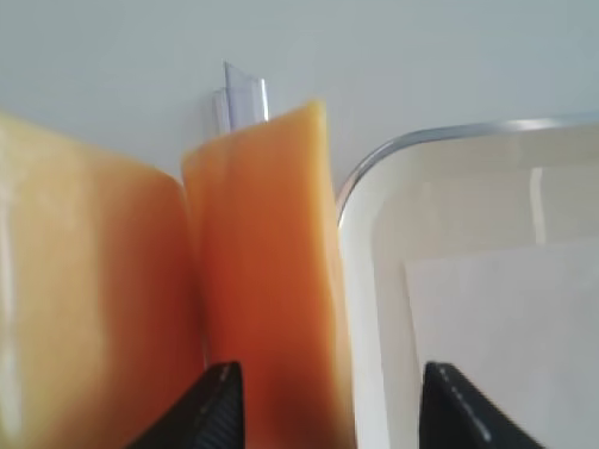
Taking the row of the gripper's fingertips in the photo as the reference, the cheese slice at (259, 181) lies above it.
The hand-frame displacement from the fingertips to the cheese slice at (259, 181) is 0.6 inches left, 1.6 inches up and 0.3 inches forward.
